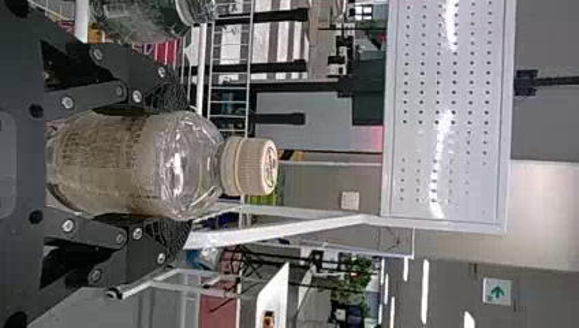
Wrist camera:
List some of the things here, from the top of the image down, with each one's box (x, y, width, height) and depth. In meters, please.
white perforated metal panel: [382, 0, 131, 227]; 0.478 m
white metal frame: [186, 0, 329, 249]; 0.393 m

